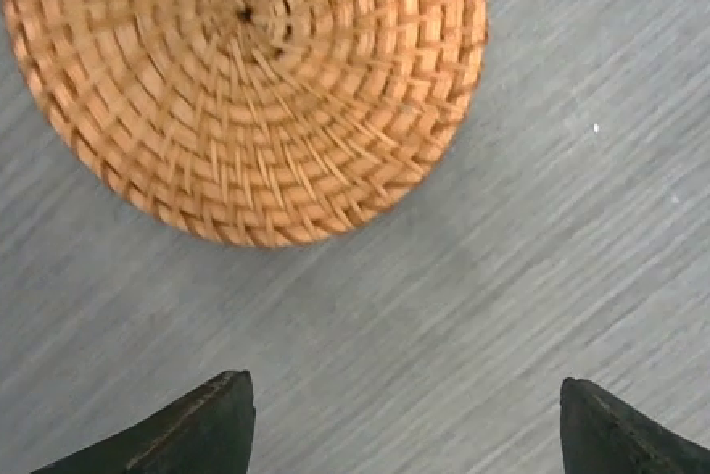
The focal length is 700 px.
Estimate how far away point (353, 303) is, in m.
0.192
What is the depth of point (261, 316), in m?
0.191
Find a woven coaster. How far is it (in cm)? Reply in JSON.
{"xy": [248, 49], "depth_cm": 16.1}
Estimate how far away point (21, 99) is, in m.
0.165
